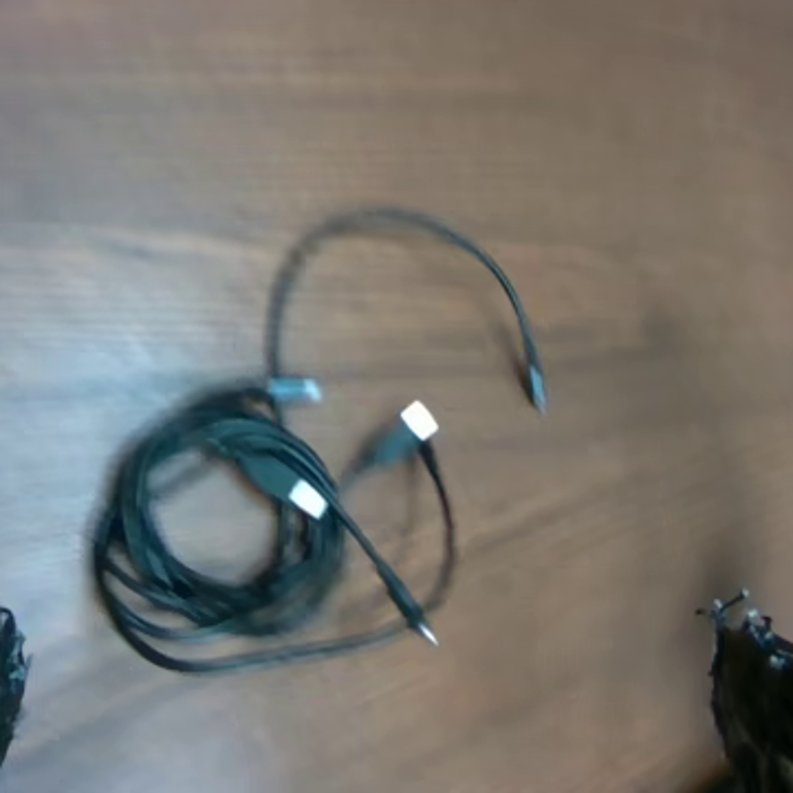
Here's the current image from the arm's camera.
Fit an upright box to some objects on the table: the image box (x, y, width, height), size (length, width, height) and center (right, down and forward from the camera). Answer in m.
- black USB cable: [93, 209, 453, 463], [0.256, 0.169, 0.022], [-0.025, 0.028, 0.366] m

